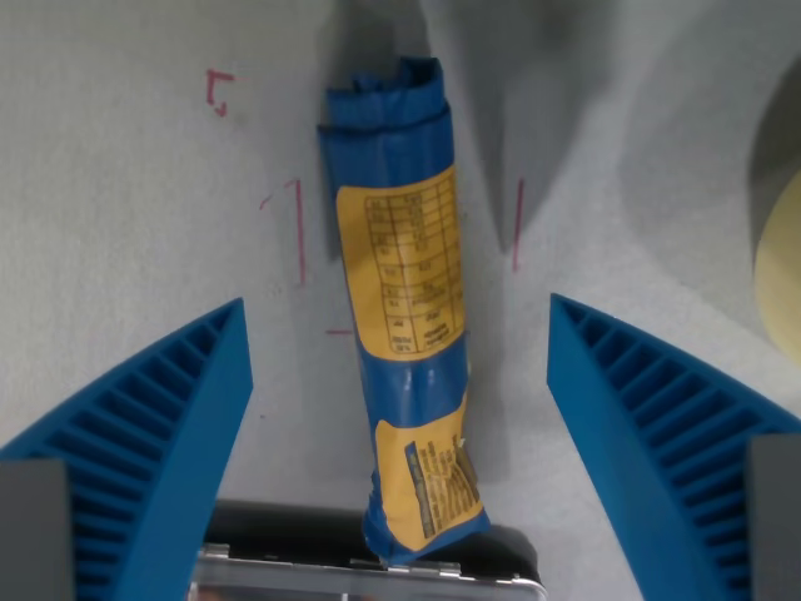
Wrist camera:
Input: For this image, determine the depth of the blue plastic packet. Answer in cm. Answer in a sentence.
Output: The blue plastic packet has a depth from the camera of 18.1 cm.
